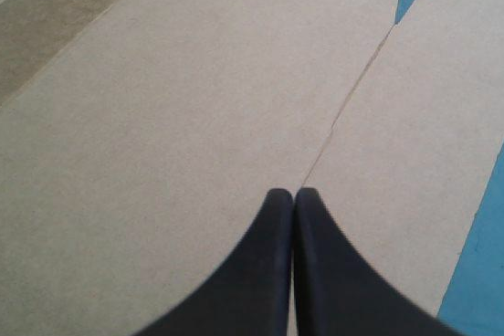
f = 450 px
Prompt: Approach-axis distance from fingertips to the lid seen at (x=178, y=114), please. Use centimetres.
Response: 17.5 centimetres

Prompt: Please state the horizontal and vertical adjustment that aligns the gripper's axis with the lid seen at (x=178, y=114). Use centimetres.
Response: left: 7.3 centimetres, then down: 4.1 centimetres

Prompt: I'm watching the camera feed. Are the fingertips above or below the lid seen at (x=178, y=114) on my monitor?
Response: below

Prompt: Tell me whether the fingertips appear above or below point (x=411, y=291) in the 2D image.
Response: above

